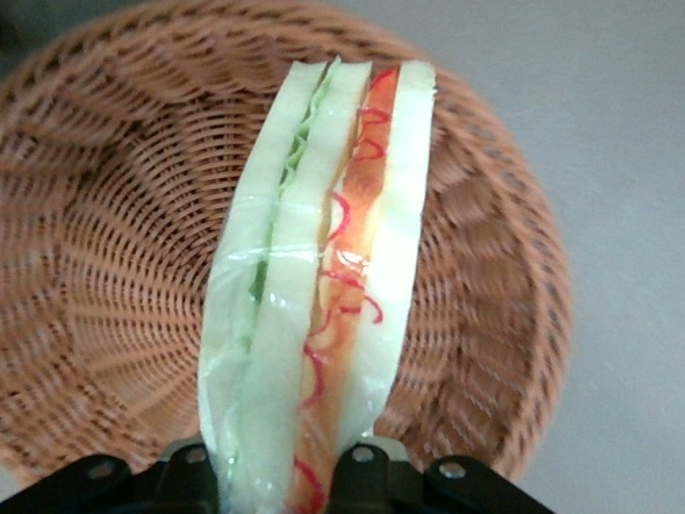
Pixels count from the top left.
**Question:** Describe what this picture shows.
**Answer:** A wrapped sandwich with white bread, a green leafy filling and an orange filling with red squiggles is at the gripper's jaws, above a round brown wicker basket on a grey surface.

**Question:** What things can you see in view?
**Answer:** I can see a wrapped sandwich, a brown wicker basket, a grey surface and the black jaws of a gripper.

**Question:** Pick the farther one: the spot at pixel (x=113, y=84) or the spot at pixel (x=379, y=196).
**Answer:** The spot at pixel (x=113, y=84).

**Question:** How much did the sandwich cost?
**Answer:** I can't tell the sandwich's price from the photo.

**Question:** Which of these is closer to the viewer: the spot at pixel (x=256, y=176) or the basket located at (x=74, y=265)?
**Answer:** The spot at pixel (x=256, y=176).

